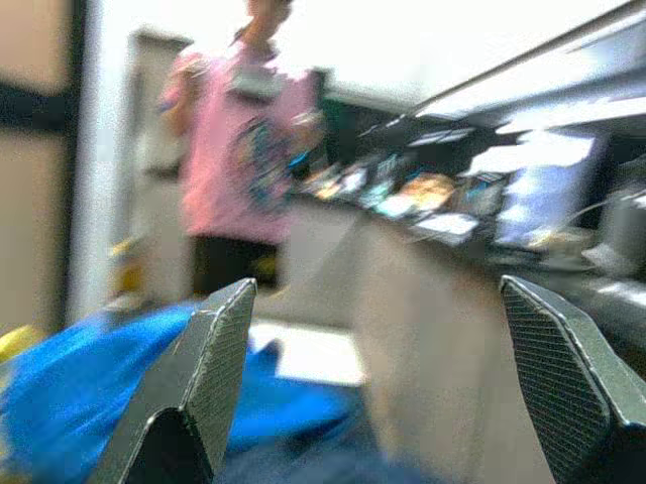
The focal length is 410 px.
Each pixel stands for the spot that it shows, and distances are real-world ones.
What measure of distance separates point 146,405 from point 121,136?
1117mm

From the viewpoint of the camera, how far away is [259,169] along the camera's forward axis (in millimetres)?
1276

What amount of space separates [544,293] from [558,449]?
31 mm

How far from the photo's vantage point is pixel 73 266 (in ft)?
3.108

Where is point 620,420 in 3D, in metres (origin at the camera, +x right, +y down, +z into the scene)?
(0.045, 0.028, 0.064)

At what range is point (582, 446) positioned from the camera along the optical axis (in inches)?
2.78

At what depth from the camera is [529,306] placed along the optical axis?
9.3 centimetres

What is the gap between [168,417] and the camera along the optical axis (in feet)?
0.219

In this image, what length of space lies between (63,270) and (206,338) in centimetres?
101.8

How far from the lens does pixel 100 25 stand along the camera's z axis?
0.884 m

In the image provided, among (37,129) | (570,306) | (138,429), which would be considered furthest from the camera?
(37,129)

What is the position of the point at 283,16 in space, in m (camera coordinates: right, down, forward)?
(-0.122, -0.639, 1.181)

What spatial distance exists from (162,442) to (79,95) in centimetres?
100.2

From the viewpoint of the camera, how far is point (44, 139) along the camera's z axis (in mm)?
819

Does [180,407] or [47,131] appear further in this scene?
[47,131]

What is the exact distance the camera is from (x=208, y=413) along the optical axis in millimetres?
75

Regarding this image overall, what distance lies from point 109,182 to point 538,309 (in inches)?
43.38

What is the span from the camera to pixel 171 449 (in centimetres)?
6.7

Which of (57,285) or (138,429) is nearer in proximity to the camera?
(138,429)

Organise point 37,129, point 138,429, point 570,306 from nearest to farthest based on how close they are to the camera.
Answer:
point 138,429 < point 570,306 < point 37,129

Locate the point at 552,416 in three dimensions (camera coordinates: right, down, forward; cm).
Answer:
(4.4, 3.4, 8.1)

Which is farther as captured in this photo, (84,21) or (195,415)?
(84,21)
